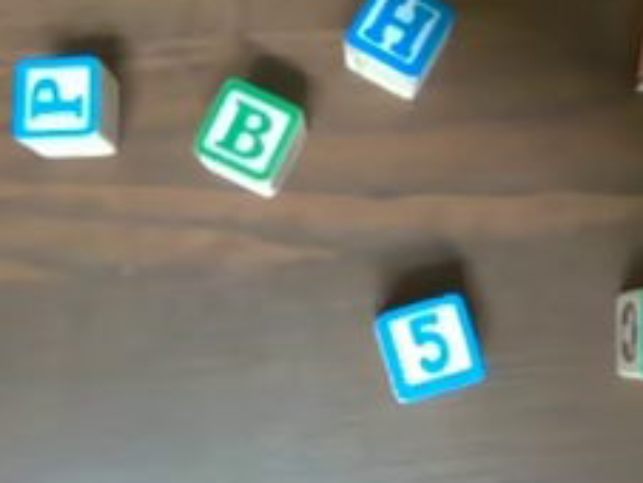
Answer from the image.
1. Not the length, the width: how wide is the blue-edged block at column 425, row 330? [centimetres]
3.2
